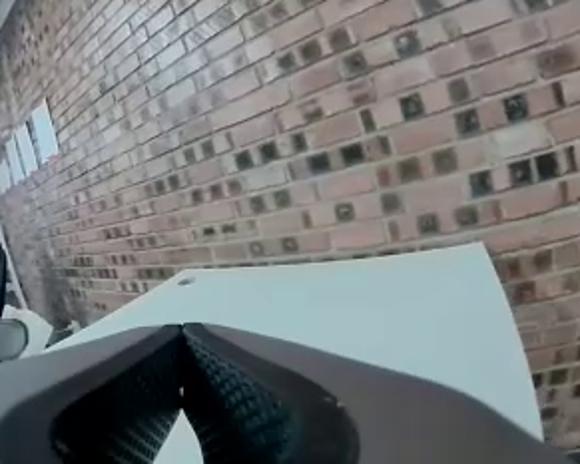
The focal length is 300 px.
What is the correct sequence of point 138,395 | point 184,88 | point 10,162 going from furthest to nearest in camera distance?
point 10,162, point 184,88, point 138,395

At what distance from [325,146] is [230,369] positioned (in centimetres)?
64.6

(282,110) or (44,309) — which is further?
(44,309)

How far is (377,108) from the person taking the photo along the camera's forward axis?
2.023ft

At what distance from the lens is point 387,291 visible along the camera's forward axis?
55.8 centimetres

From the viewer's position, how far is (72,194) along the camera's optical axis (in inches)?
44.55

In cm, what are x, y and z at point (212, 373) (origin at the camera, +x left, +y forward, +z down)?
(2.2, 9.2, 4.6)

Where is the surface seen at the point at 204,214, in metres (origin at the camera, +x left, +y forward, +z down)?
(0.248, 0.866, -0.050)

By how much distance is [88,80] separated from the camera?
2.886 ft

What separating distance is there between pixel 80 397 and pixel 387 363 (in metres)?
0.39

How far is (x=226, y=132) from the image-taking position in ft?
2.47

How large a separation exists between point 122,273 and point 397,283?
1037 mm

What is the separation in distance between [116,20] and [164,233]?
785 mm

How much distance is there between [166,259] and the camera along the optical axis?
99.1 cm

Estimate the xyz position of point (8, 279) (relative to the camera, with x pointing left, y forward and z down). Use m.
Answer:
(2.290, 1.824, 0.524)

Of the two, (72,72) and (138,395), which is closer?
(138,395)

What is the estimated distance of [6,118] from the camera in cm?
126.2

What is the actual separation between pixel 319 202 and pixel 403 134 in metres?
0.23

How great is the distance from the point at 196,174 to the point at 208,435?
80.9 centimetres

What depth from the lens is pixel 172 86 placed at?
763 mm

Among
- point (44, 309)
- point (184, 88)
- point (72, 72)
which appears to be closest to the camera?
point (184, 88)

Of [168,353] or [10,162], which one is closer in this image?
[168,353]

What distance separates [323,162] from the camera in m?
0.69
